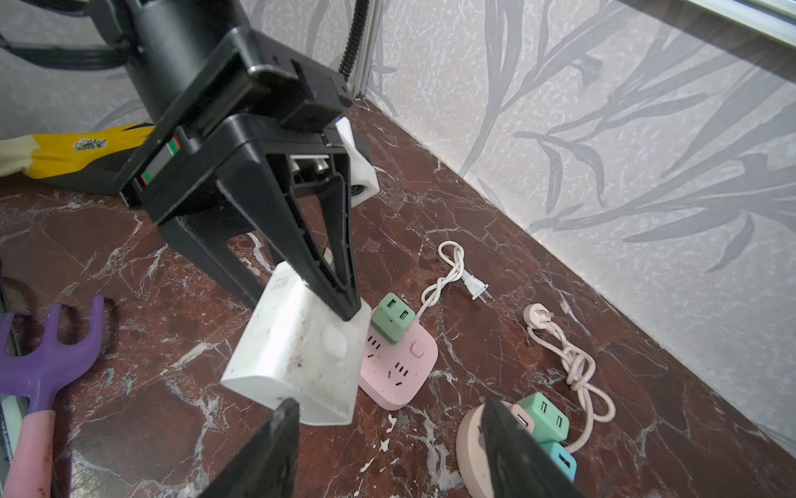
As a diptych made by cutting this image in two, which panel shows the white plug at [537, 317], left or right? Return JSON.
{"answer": "right"}
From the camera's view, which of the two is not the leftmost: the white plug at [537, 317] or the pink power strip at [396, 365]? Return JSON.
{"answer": "the white plug"}
